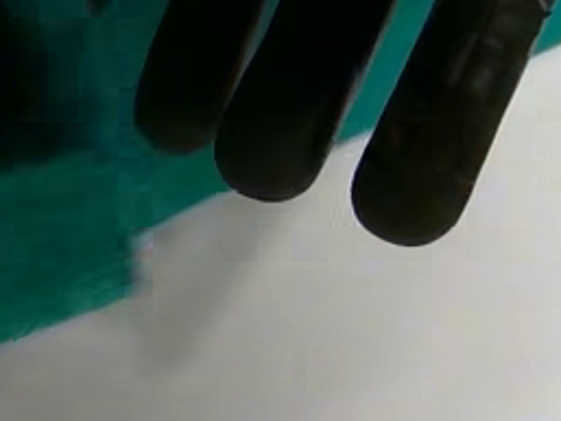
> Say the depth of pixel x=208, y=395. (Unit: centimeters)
Around 19.8 centimeters.
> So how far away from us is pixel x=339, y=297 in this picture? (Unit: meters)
Roughly 0.223 meters from the viewpoint.
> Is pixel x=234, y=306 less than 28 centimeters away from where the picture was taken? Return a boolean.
true
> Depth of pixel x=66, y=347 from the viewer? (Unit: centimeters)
It's 18.5 centimeters away.
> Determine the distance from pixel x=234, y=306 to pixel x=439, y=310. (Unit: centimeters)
Looks like 6.4 centimeters.
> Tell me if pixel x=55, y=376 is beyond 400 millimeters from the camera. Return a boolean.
false
